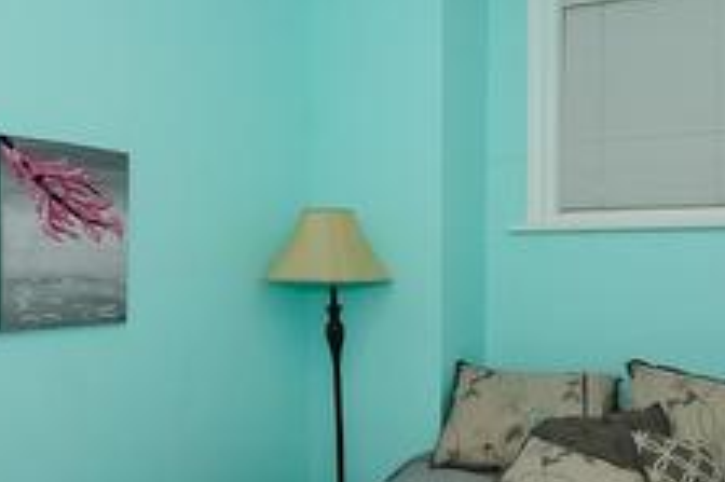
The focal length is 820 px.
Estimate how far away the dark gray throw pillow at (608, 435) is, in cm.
225.7
